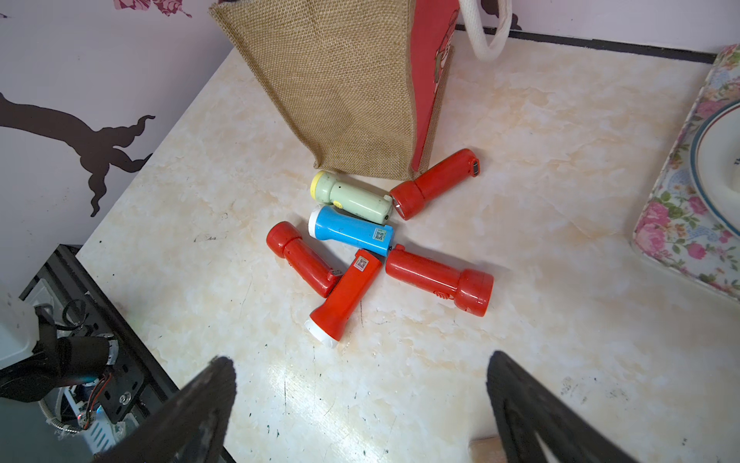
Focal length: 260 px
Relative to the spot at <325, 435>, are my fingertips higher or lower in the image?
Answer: In the image, the fingertips appear higher than the spot at <325, 435>.
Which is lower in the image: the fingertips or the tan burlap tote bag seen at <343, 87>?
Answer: In the image, the fingertips appear lower than the tan burlap tote bag seen at <343, 87>.
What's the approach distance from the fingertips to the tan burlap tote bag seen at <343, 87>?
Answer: 9.5 in from the fingertips.
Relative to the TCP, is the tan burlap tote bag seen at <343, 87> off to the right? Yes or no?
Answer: No
